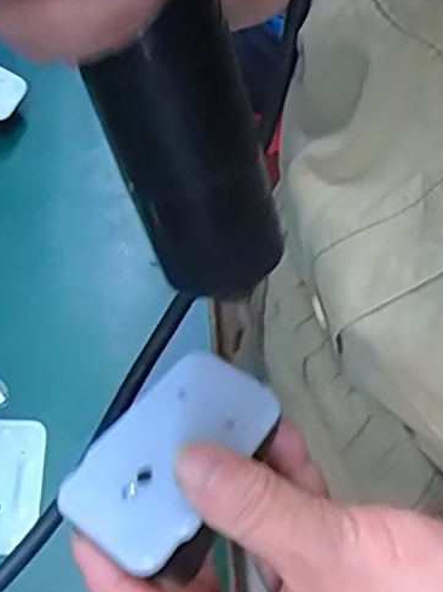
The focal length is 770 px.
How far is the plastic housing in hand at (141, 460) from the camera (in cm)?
24.6
